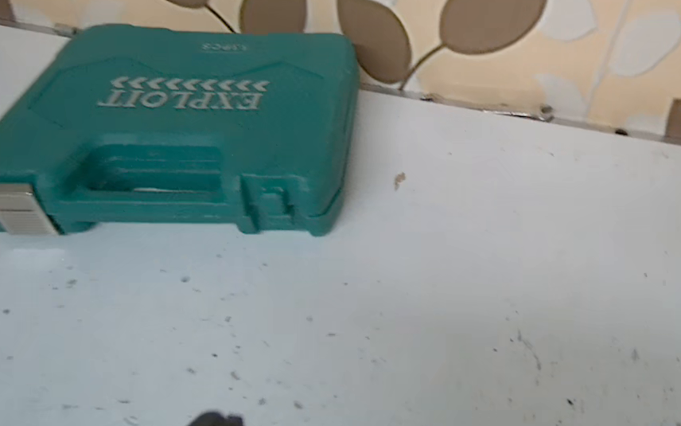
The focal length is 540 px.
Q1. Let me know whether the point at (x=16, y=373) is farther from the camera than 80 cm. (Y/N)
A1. N.

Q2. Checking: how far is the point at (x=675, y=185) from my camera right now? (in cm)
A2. It's roughly 41.3 cm from the lens.

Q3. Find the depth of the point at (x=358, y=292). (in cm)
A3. 37.8 cm from the camera.

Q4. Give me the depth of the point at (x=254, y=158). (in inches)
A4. Approximately 15.3 in.

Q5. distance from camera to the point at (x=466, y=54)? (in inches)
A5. I'd estimate 19.3 in.

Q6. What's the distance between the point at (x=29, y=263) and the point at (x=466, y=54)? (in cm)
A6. Looks like 37.1 cm.

